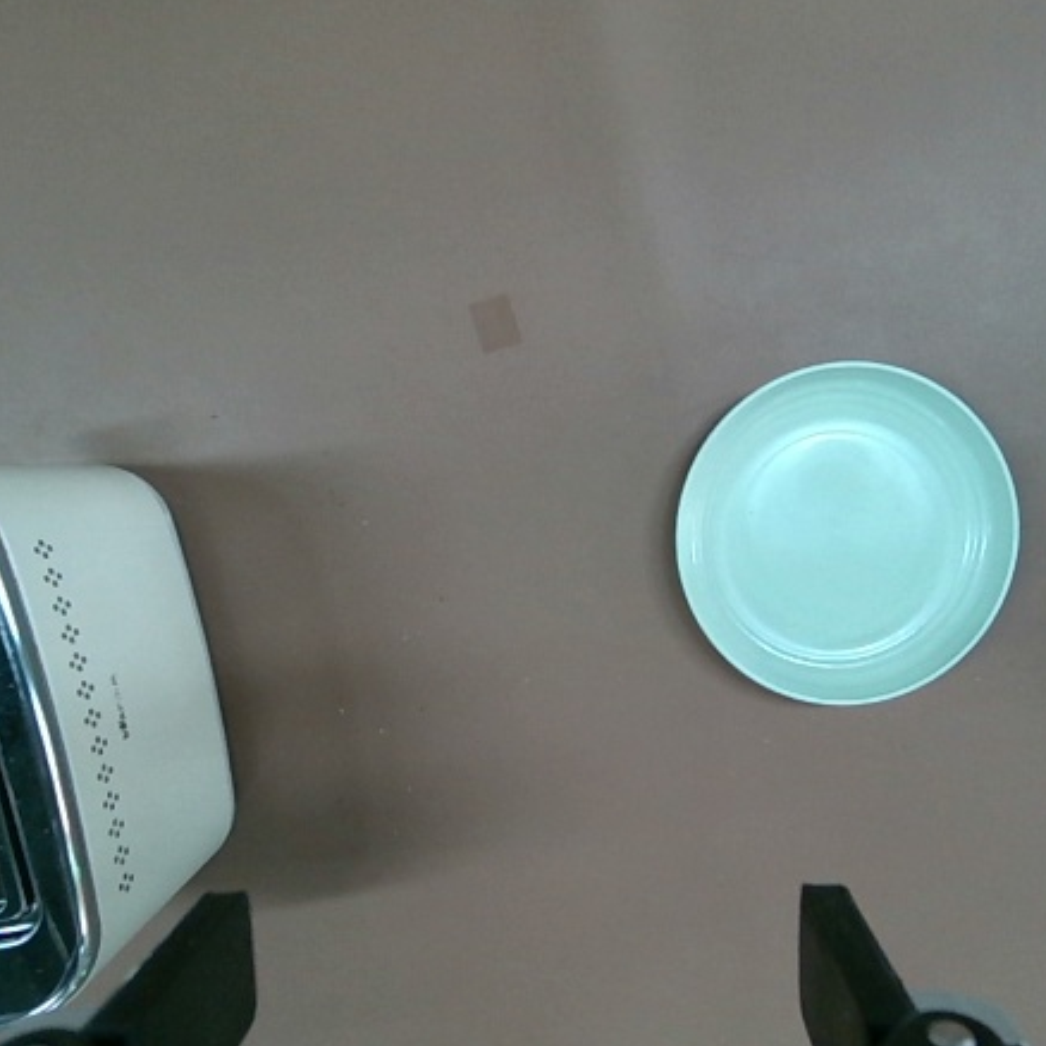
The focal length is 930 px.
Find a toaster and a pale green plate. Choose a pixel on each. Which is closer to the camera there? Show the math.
Toaster: pixel (27, 782), depth ~ 38.5 cm
Pale green plate: pixel (851, 502), depth ~ 54.6 cm
Compare the depths: 38.5 < 54.6
Closer: toaster
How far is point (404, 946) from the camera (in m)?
0.581
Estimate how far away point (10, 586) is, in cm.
38.2
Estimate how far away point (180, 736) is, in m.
0.490
